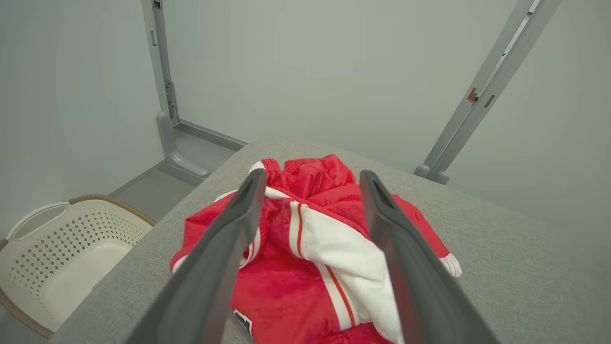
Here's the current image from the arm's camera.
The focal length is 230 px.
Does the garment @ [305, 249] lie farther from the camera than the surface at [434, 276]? yes
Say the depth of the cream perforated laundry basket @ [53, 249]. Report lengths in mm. 499 millimeters.
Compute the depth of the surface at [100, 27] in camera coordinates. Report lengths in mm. 462 millimeters or so.
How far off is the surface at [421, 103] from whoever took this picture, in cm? The surface at [421, 103] sits about 66.4 centimeters away.
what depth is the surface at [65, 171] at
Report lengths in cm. About 49.6 centimeters.
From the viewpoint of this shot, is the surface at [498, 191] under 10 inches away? no
